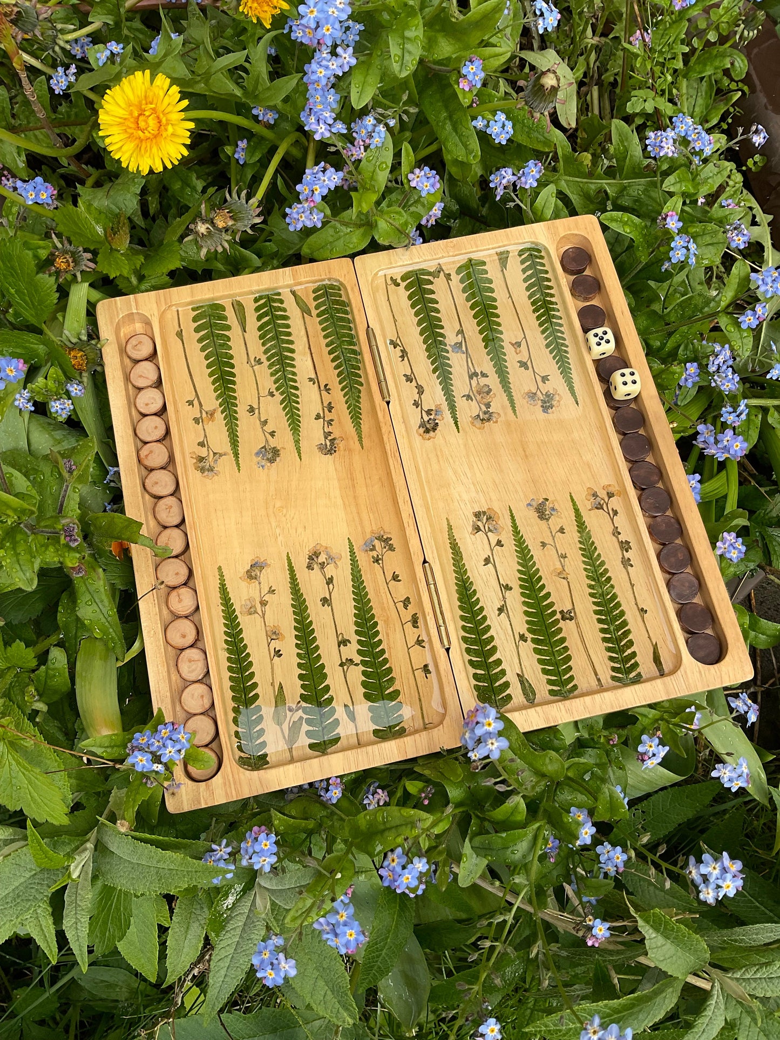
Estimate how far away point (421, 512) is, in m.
0.387
